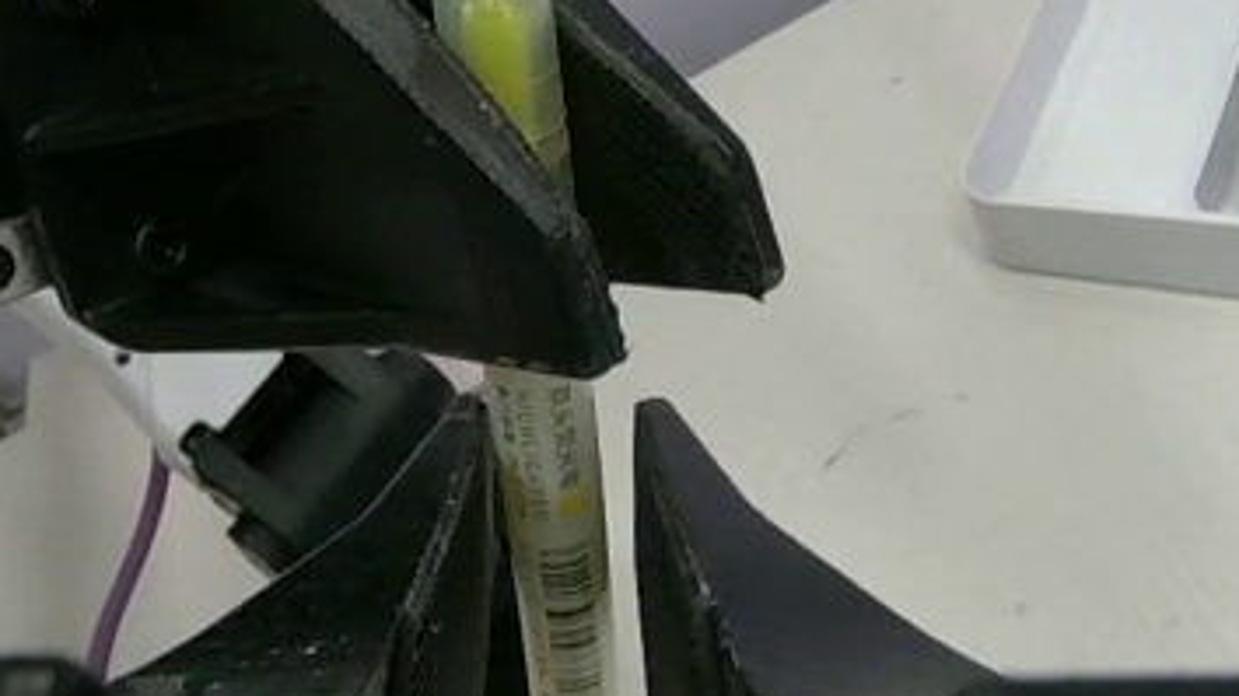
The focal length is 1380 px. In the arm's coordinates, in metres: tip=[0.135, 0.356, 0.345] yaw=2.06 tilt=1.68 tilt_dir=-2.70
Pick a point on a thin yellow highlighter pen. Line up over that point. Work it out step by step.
Thin yellow highlighter pen: pixel (561, 564)
Going straight down, the gripper lands at: (564, 400)
Gap right in the image ~ 0.004 m
Gap up in the image ~ -0.027 m
Image right, in the arm's axes = (cos(yaw), sin(yaw)) = (cos(2.06), sin(2.06)) = (-0.470, 0.883)
Image up, in the arm's axes = (-sin(yaw), cos(yaw)) = (-0.883, -0.470)
Move = gap right * image right + gap up * image up = 0.004 * (-0.470, 0.883) + (-0.027) * (-0.883, -0.470) = (0.022, 0.016) m
New position = tip + move = (0.135, 0.356) + (0.022, 0.016) = (0.157, 0.372) m
Length of the move = sqrt(0.022**2 + 0.016**2) = 0.027 m
Lined up before moving (within 0.02 m)? 0.027 >= 0.02, so no
